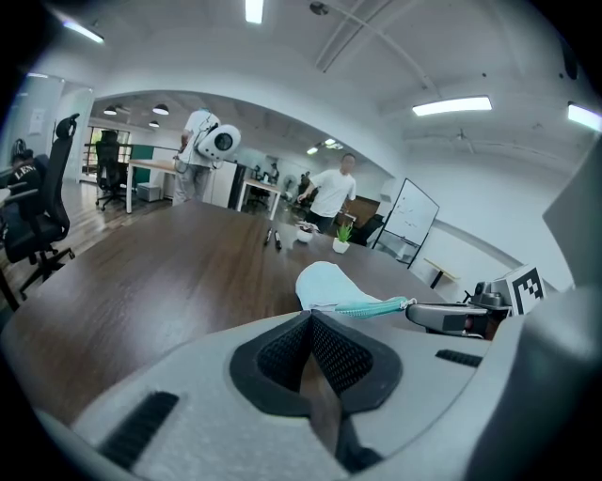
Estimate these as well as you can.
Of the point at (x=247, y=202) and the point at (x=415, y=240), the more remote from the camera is the point at (x=247, y=202).
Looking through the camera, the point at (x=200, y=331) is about 0.14 m away.
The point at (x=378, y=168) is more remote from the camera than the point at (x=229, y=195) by 0.72 m.
